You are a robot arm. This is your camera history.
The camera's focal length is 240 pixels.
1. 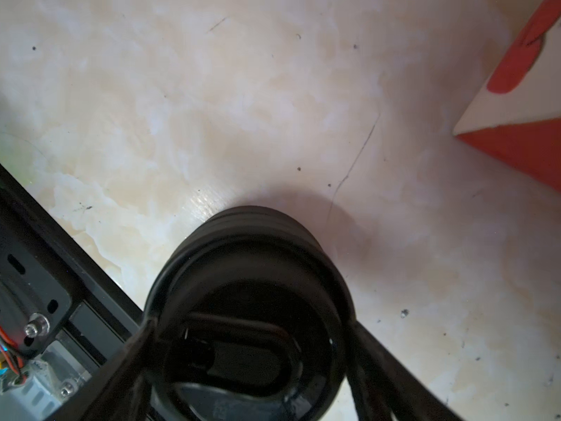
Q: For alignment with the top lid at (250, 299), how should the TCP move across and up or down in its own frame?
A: 0.1 cm to the right, 2.3 cm up
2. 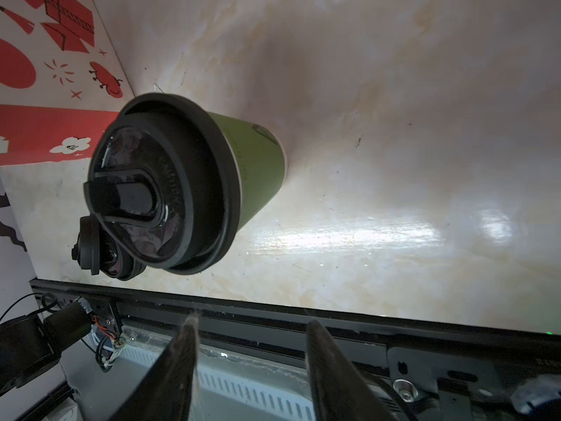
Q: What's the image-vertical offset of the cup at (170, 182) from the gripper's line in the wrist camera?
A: 4.7 cm up
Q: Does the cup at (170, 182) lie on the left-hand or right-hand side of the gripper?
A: left
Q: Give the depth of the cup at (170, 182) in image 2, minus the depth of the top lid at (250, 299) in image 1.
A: 2.2 cm
